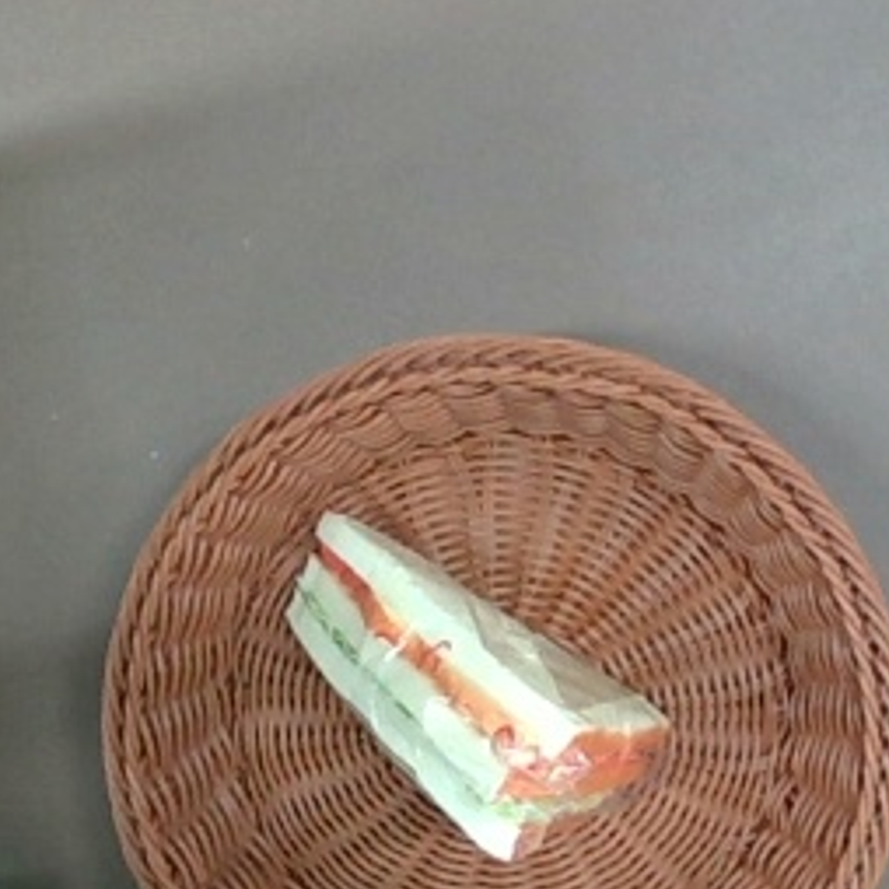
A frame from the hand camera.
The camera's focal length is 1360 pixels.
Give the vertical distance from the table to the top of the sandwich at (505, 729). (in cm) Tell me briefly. Its top is 12.7 centimeters up.
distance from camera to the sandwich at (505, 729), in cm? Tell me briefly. Looks like 42.5 centimeters.
